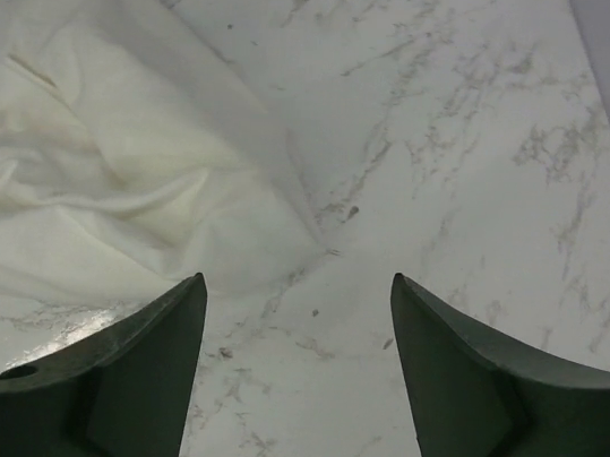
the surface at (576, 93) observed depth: 469 mm
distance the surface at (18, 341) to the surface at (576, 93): 569 mm
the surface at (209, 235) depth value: 227 mm
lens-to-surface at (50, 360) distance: 83 mm
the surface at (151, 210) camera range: 254 mm
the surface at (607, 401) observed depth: 45 mm
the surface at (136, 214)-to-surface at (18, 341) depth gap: 68 mm
